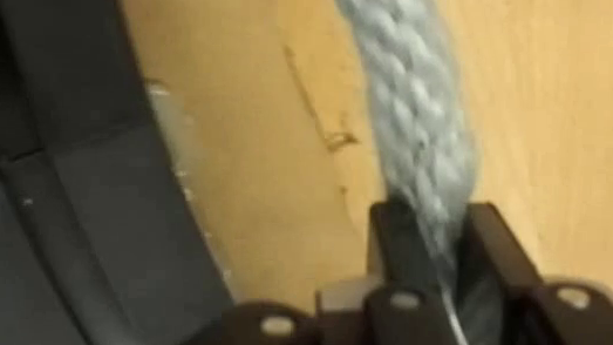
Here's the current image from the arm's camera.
Need the farther of the spot at pixel (504,116) and the spot at pixel (413,238) from the camera.
Answer: The spot at pixel (504,116)
Is it the spot at pixel (294,297) or the spot at pixel (103,195) that's farther from the camera?
Answer: The spot at pixel (294,297)
What's the distance to the spot at pixel (224,142) from the camera position (centimetres)? Roughly is fine.
Answer: About 23 cm
Need depth of the spot at pixel (314,147) from the camera. Measure in centimetres. Roughly is fine.
Answer: About 24 cm
how far between the spot at pixel (504,116) and the spot at pixel (419,28)
Measure in centimetres. Roughly is fine.
Answer: About 18 cm
